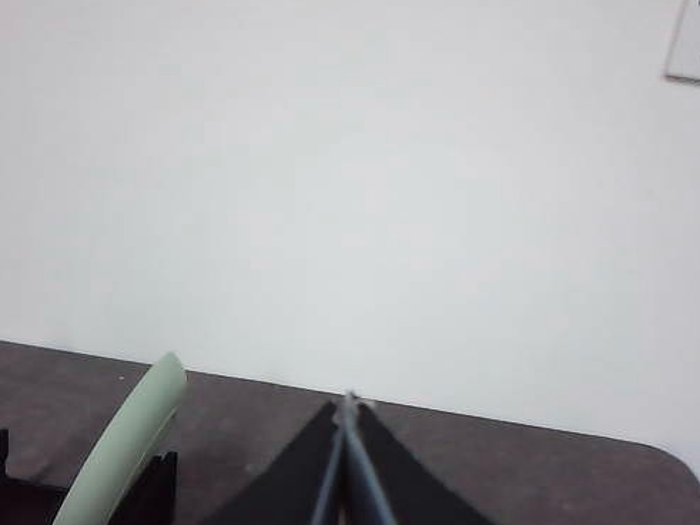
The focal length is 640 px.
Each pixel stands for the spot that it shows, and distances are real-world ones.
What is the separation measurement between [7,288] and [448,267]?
0.58 metres

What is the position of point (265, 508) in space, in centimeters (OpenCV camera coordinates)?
(-1.1, 3.3, 8.5)

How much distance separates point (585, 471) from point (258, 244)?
0.49 meters

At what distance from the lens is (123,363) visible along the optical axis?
871 millimetres

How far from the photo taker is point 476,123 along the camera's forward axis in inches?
29.14

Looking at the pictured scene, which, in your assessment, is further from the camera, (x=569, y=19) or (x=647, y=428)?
(x=647, y=428)

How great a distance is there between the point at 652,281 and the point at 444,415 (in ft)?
1.02

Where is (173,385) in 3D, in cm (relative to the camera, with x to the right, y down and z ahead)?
(-13.5, 9.4, 48.8)

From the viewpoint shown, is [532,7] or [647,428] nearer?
[532,7]

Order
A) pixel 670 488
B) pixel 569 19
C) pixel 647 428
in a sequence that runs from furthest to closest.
1. pixel 647 428
2. pixel 670 488
3. pixel 569 19

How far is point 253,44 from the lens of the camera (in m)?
0.74

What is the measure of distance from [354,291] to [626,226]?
333 millimetres

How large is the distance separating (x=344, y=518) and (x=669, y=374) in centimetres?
80.1

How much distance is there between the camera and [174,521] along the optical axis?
0.60 metres

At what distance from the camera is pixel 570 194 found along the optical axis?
75.3cm

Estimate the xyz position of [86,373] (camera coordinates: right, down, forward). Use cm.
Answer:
(-34.2, 14.4, 83.3)

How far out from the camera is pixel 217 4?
0.73 meters

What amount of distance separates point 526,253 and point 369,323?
0.21m

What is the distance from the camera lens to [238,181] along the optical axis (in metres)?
0.79

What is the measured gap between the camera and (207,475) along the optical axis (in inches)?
26.29

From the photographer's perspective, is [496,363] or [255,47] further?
[496,363]

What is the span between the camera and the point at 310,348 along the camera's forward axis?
2.787 ft

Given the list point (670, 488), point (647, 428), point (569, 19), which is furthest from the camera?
point (647, 428)
